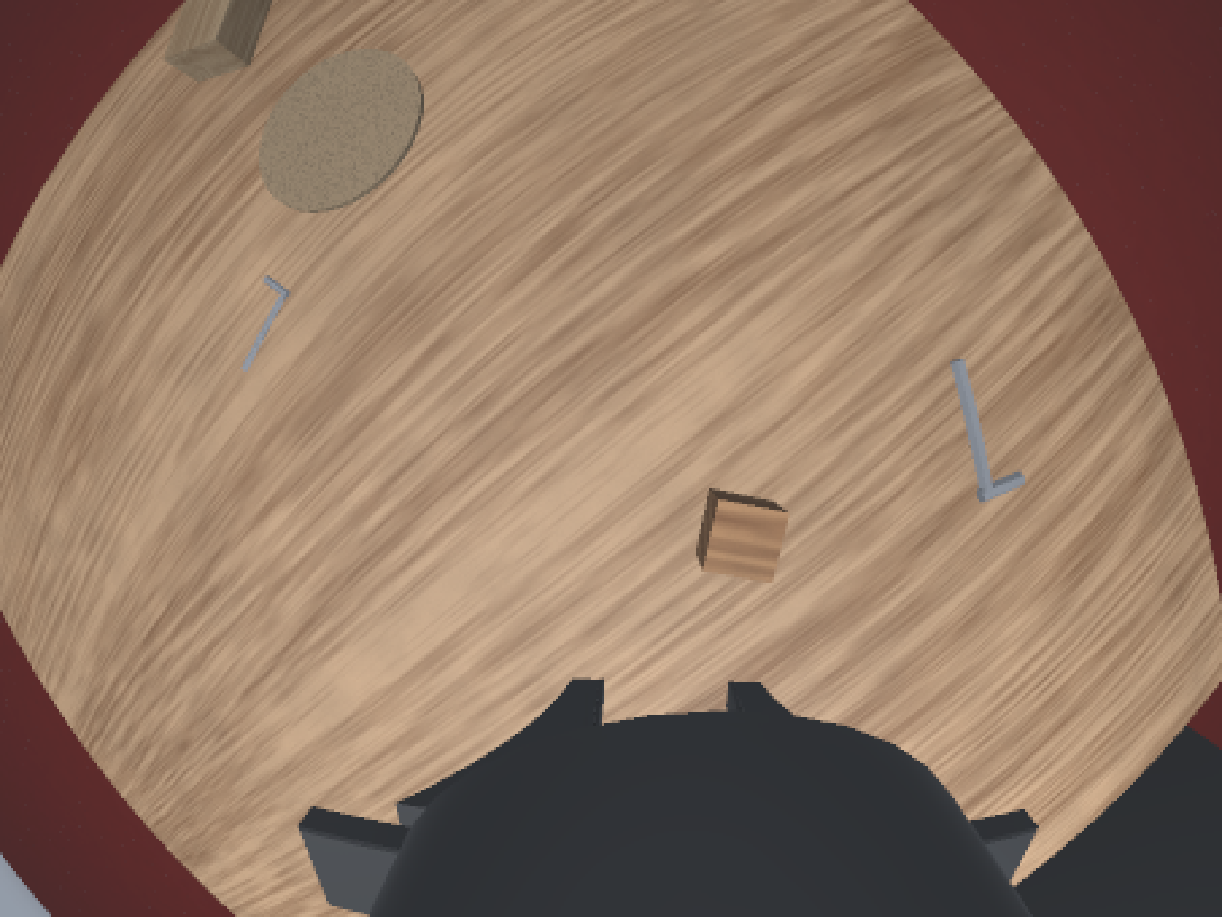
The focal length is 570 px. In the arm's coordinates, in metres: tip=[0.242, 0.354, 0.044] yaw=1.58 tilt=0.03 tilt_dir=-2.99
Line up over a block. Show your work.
Block: pixel (740, 535)
Going straight down, the gripper lands at: (654, 565)
Offset right in the picture ~ 0.030 m
Offset up in the picture ~ 0.021 m
Picture right, in the arm's axes = (cos(yaw), sin(yaw)) = (cos(1.58), sin(1.58)) = (-0.009, 1.000)
Picture up, in the arm's axes = (-sin(yaw), cos(yaw)) = (-1.000, -0.009)
Move = offset right * picture right + offset up * picture up = 0.030 * (-0.009, 1.000) + 0.021 * (-1.000, -0.009) = (-0.021, 0.030) m
Target = tip + move = (0.242, 0.354) + (-0.021, 0.030) = (0.221, 0.384) m
Length of the move = sqrt((-0.021)**2 + 0.030**2) = 0.037 m
Lined up to begin with (within 0.02 m)? 0.037 >= 0.02, so no
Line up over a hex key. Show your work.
Hex key: pixel (977, 440)
Going straight down, the gripper lands at: (654, 565)
Offset right in the picture ~ 0.143 m
Offset up in the picture ~ 0.061 m
Picture right, in the arm's axes = (cos(yaw), sin(yaw)) = (cos(1.58), sin(1.58)) = (-0.009, 1.000)
Picture up, in the arm's axes = (-sin(yaw), cos(yaw)) = (-1.000, -0.009)
Move = offset right * picture right + offset up * picture up = 0.143 * (-0.009, 1.000) + 0.061 * (-1.000, -0.009) = (-0.062, 0.142) m
Target = tip + move = (0.242, 0.354) + (-0.062, 0.142) = (0.180, 0.496) m
Length of the move = sqrt((-0.062)**2 + 0.142**2) = 0.155 m
Lined up to begin with (within 0.02 m)? 0.155 >= 0.02, so no
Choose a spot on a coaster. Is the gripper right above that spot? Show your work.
Coaster: pixel (341, 130)
Going straight down, the gripper lands at: (654, 565)
Offset right in the picture ~ -0.150 m
Offset up in the picture ~ 0.197 m
Picture right, in the arm's axes = (cos(yaw), sin(yaw)) = (cos(1.58), sin(1.58)) = (-0.009, 1.000)
Picture up, in the arm's axes = (-sin(yaw), cos(yaw)) = (-1.000, -0.009)
Move = offset right * picture right + offset up * picture up = -0.150 * (-0.009, 1.000) + 0.197 * (-1.000, -0.009) = (-0.196, -0.152) m
Target = tip + move = (0.242, 0.354) + (-0.196, -0.152) = (0.046, 0.202) m
Length of the move = sqrt((-0.196)**2 + (-0.152)**2) = 0.248 m
Lined up (within 0.02 m)? 0.248 >= 0.02, so no
